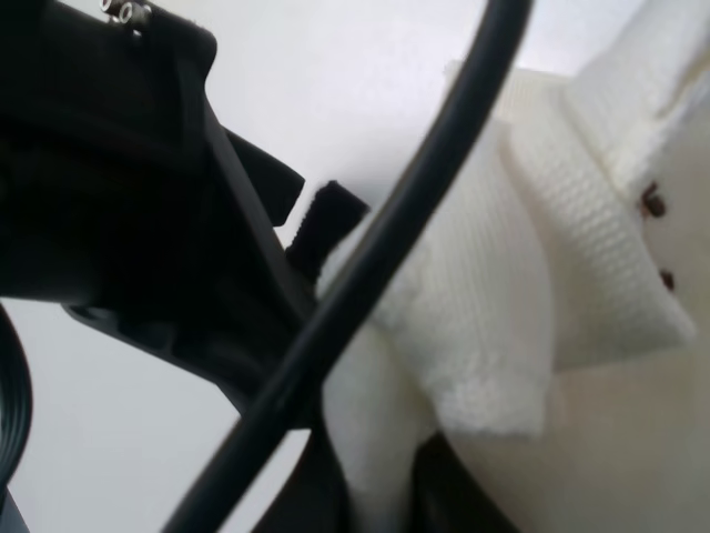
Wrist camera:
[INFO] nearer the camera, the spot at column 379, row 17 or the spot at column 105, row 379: The spot at column 379, row 17.
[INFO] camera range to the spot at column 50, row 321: 393 mm.
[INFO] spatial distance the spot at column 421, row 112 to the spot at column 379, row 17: 41 mm.
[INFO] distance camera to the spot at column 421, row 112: 216 mm.
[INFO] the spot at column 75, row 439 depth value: 360 mm.
